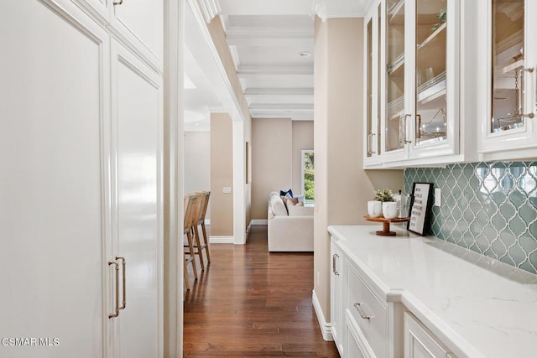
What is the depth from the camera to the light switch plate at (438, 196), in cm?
209.6
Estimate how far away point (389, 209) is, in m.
2.22
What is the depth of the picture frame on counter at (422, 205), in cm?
222.9
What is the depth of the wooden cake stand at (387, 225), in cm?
223.0
